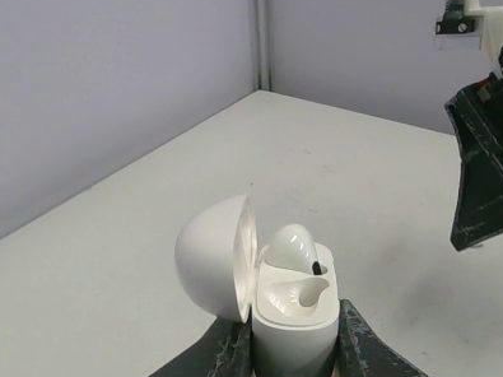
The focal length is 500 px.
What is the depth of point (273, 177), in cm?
68.7
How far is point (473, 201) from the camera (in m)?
0.372
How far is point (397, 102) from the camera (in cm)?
84.9
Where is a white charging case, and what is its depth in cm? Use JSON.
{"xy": [290, 308], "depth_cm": 11.7}
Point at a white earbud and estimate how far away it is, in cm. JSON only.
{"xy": [290, 251], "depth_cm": 13.2}
